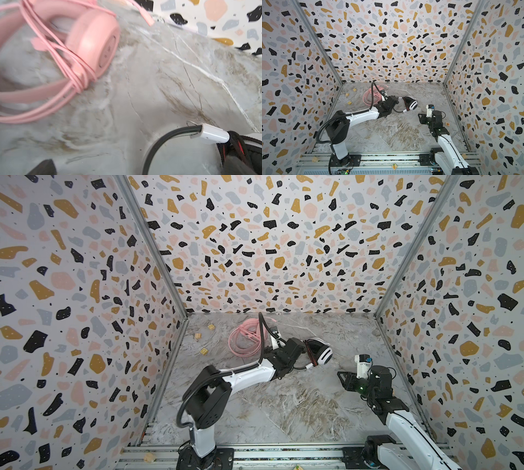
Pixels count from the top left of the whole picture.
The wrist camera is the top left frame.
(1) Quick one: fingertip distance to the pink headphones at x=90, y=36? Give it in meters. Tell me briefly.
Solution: The pink headphones at x=90, y=36 sits 0.172 m from the gripper's fingertips.
